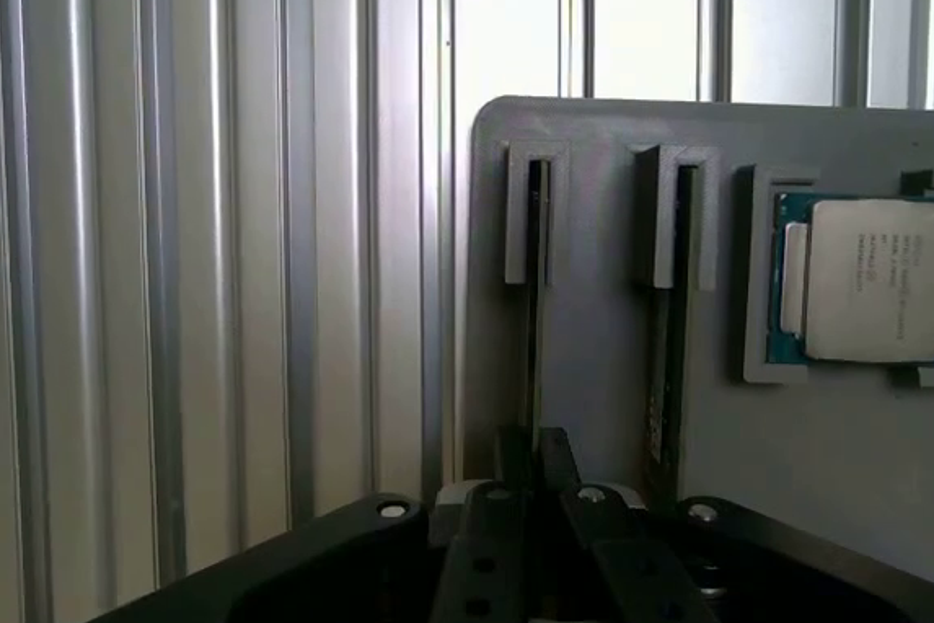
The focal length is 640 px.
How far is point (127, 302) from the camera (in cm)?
18.5
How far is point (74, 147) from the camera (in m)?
0.183
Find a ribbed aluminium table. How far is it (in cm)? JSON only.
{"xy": [204, 274], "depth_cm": 18.4}
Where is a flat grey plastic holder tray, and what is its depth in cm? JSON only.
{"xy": [602, 356], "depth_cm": 17.9}
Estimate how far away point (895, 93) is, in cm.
18.3
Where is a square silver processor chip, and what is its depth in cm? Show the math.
Location: (879, 278)
Edge pixels: (874, 361), (884, 200)
Size in pixels = √((884 - 874)² + (361 - 200)²) = 161 px
Physical size ≈ 4.2 cm
Distance from the camera = focal length · physical size / size in pixels = 640 · 4.2 / 161 = 16.7 cm
